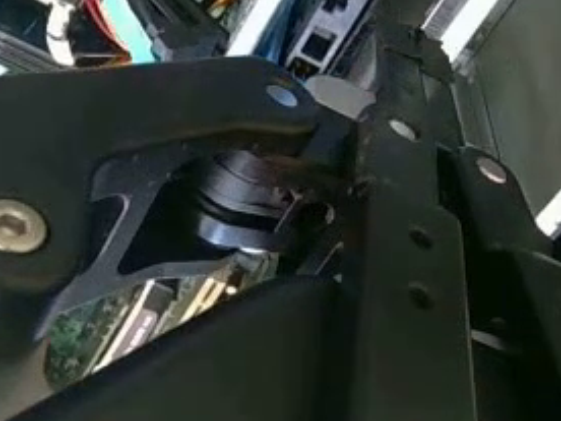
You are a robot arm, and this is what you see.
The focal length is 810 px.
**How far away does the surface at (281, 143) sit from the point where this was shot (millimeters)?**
109 mm

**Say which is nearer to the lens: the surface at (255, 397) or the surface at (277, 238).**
The surface at (255, 397)

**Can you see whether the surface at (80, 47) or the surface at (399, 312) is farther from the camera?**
The surface at (80, 47)

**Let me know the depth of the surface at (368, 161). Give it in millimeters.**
105 mm

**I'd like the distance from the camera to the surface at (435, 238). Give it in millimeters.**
92 mm

